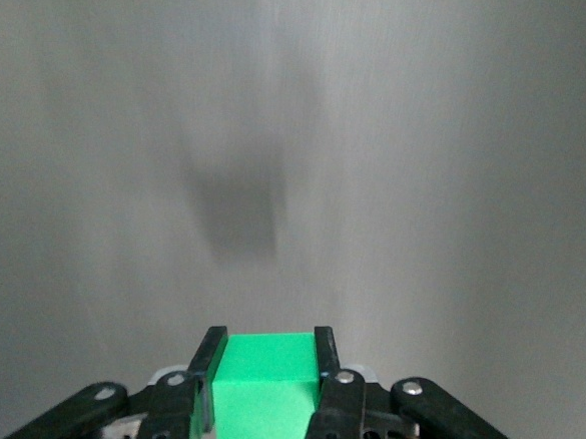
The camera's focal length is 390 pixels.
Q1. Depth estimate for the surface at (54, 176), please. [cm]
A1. Maybe 21.1 cm.

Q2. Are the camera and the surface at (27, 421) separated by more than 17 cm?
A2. Yes.

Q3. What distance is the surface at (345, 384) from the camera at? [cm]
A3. About 11.4 cm from the camera.

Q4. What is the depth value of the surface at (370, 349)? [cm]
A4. 24.2 cm.

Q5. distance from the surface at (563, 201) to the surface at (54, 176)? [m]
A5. I'd say 0.287 m.

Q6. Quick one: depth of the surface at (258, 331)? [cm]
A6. Depth: 23.7 cm.

